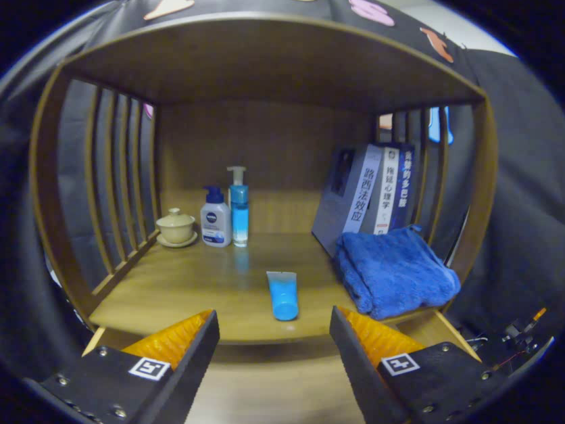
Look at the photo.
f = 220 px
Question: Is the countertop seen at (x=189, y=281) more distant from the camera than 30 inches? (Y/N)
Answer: N

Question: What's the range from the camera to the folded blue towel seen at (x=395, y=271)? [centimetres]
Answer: 26.5 centimetres from the camera.

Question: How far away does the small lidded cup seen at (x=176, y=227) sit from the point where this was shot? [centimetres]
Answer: About 40.7 centimetres from the camera.

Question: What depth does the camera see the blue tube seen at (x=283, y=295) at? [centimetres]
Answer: It's 25.3 centimetres away.

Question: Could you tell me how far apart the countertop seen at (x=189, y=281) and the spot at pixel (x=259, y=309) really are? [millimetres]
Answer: 130 millimetres

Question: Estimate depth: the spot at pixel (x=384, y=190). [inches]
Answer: Somewhere near 15.1 inches.

